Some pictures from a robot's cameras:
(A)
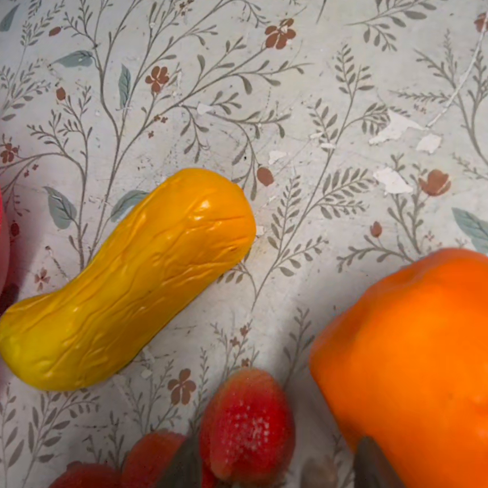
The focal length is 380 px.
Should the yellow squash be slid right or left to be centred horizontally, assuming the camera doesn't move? right
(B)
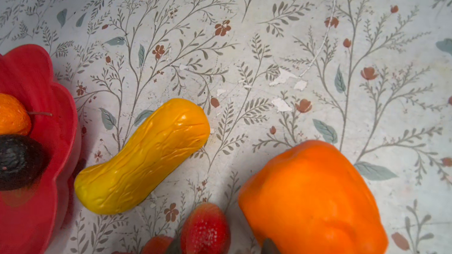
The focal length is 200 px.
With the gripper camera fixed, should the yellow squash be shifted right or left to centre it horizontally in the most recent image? right
